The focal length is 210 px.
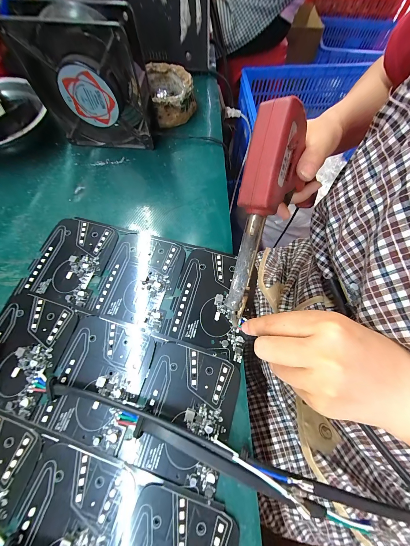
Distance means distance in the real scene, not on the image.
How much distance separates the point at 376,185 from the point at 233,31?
1.208m

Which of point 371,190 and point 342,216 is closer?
point 371,190

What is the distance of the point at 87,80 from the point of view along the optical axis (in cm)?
21.6

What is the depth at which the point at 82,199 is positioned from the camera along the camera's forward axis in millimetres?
260

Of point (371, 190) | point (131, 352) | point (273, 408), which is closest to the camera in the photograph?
point (371, 190)

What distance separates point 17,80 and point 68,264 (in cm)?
26.7

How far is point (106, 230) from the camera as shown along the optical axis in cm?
24.1

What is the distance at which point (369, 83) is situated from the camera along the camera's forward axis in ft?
0.828

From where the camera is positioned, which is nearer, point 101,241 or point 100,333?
point 100,333

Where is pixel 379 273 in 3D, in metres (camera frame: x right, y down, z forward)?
(0.122, 0.000, 0.147)

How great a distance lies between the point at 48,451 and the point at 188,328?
0.143 meters

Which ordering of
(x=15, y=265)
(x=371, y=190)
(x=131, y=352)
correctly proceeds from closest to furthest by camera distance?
(x=371, y=190), (x=131, y=352), (x=15, y=265)

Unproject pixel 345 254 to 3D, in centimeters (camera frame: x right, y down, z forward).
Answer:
(12.3, -1.6, 18.4)

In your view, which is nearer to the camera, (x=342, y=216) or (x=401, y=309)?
(x=401, y=309)

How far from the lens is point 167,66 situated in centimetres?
29.8

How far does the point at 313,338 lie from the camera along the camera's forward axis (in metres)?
0.132

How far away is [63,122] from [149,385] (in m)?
0.323

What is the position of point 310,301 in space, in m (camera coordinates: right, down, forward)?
(0.125, 0.033, 0.250)

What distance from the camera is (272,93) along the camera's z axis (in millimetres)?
1050

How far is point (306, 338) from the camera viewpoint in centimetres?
13.6

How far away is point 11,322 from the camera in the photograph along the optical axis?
203 mm

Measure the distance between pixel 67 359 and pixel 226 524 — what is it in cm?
17.5

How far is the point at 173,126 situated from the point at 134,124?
0.182 feet
